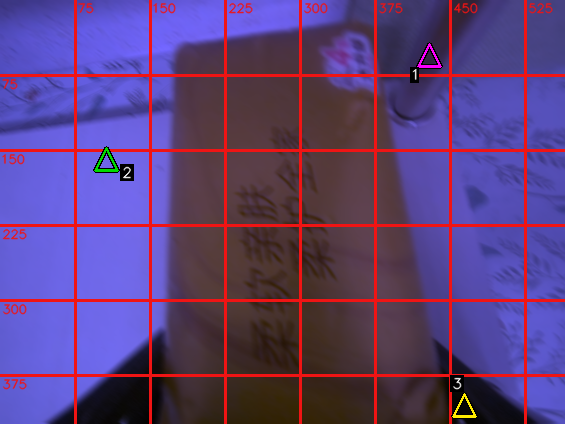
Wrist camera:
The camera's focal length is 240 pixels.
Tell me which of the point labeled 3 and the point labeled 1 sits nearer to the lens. The point labeled 3 sits closer.
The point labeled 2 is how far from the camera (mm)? 176 millimetres, roughly.
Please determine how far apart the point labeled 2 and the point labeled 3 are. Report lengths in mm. That's roughly 227 millimetres.
